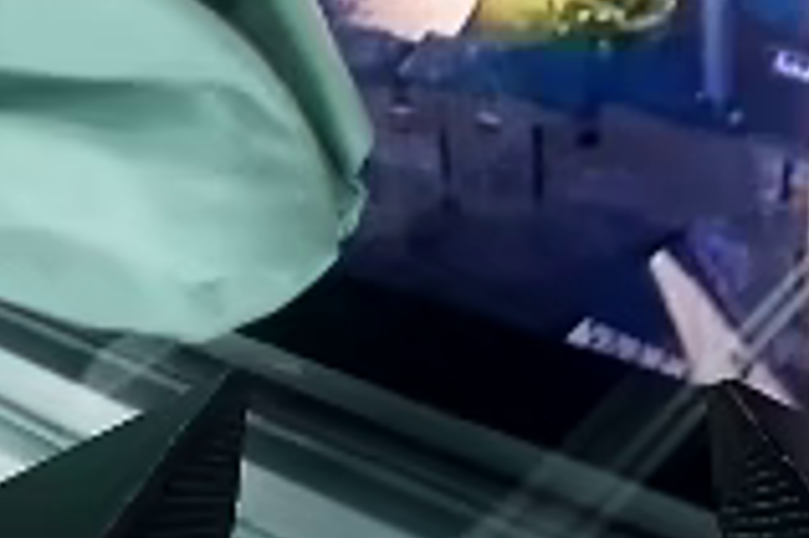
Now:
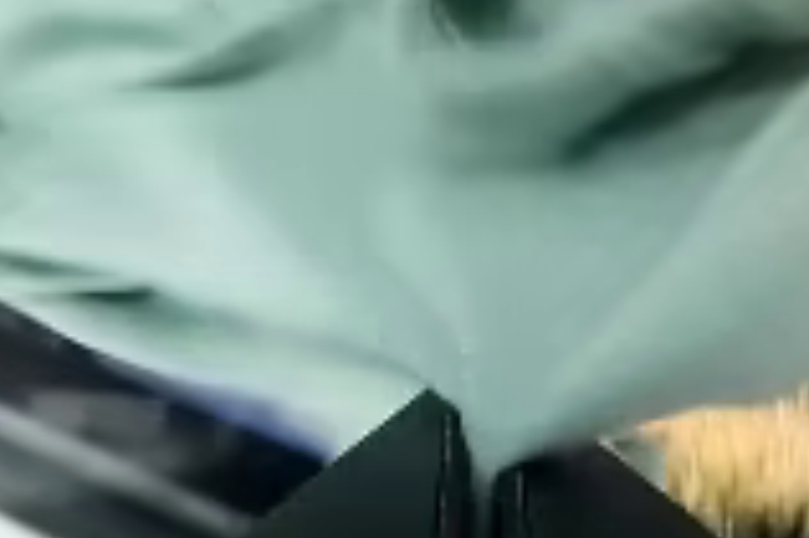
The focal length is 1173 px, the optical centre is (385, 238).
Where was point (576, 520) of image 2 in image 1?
on the gripper
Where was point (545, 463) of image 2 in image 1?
on the gripper
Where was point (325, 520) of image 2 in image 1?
on the gripper
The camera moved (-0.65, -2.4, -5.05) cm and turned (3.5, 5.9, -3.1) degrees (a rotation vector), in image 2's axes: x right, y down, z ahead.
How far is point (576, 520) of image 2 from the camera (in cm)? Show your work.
In image 1: it moves with the camera, so can't triangulate
Depth by eye ≈ 11.6 cm
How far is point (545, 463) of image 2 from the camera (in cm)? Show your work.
In image 1: it moves with the camera, so can't triangulate
Depth by eye ≈ 13.0 cm
